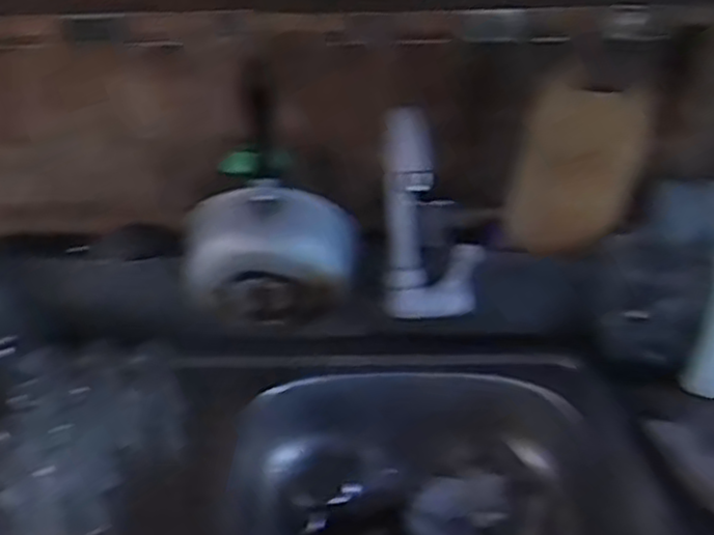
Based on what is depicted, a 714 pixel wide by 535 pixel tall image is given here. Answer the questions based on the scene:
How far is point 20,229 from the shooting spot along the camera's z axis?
1051 millimetres

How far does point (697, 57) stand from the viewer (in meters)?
0.868

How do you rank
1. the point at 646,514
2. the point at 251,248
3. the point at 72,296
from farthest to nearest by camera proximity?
the point at 72,296 > the point at 251,248 > the point at 646,514

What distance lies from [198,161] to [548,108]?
409 mm

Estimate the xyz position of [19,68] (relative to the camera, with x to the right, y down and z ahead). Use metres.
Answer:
(-0.425, -0.251, 0.967)

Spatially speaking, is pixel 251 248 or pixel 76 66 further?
pixel 76 66

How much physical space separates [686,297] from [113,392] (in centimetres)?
63.9

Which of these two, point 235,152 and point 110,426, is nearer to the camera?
point 110,426

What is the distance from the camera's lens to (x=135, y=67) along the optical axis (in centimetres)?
94.2

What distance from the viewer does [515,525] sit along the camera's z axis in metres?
0.870

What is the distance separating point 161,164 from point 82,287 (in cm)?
18.5

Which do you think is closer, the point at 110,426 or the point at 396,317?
the point at 110,426

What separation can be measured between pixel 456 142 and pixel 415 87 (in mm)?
80

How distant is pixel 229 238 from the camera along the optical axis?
85.2 centimetres

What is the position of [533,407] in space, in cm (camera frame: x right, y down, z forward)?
(19.8, 16.0, 93.6)

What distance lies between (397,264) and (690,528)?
0.394 m

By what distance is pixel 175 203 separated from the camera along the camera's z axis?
3.319ft

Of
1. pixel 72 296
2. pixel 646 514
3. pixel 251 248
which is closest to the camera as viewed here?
pixel 646 514

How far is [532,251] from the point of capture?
3.159ft

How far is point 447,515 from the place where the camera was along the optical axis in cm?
86.3

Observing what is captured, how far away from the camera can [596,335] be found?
956 millimetres

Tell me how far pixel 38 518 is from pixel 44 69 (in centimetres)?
55.1

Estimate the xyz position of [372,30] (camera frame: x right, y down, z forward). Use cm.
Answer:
(1.5, -26.2, 89.8)
